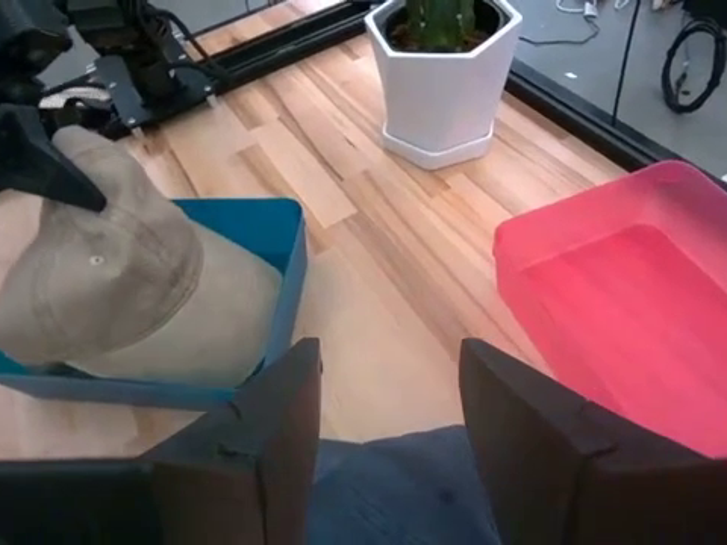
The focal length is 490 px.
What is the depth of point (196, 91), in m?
0.66
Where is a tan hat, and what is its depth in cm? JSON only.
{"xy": [135, 297], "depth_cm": 33.5}
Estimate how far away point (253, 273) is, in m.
0.41
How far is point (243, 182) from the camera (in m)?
0.58
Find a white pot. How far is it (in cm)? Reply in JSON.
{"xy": [441, 85], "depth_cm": 45.3}
